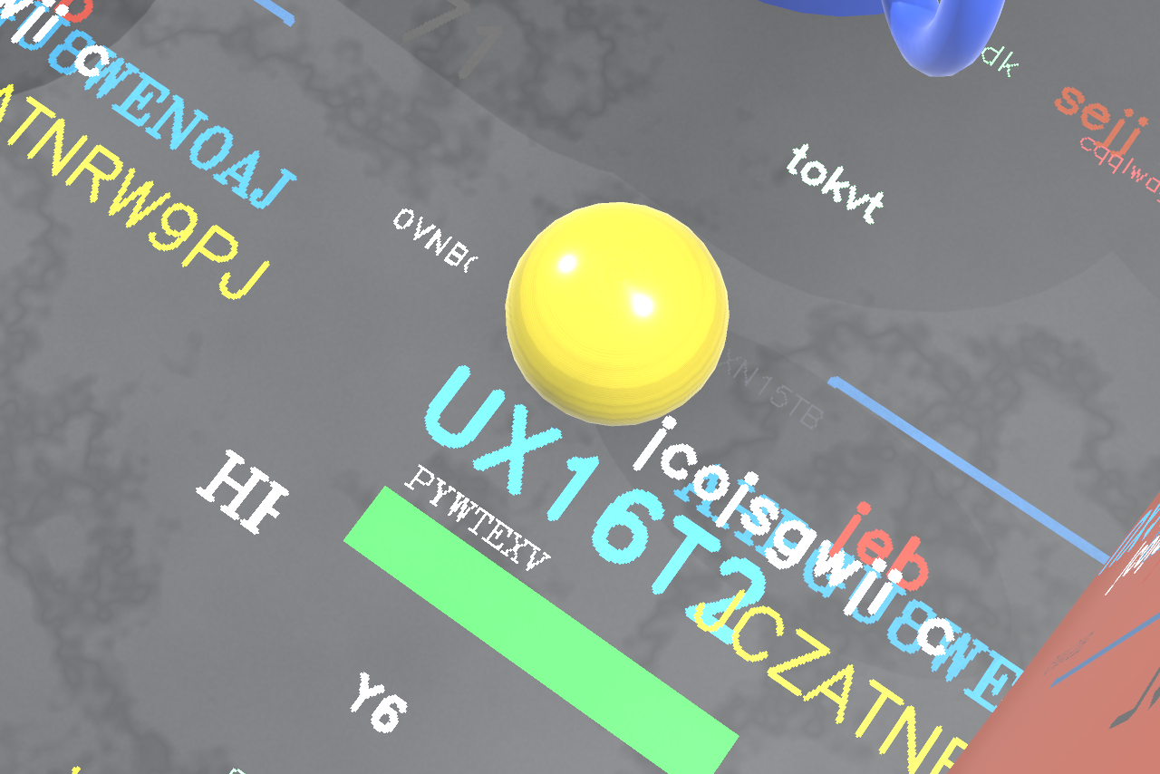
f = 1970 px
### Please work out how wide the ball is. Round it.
About 0.04 m across.

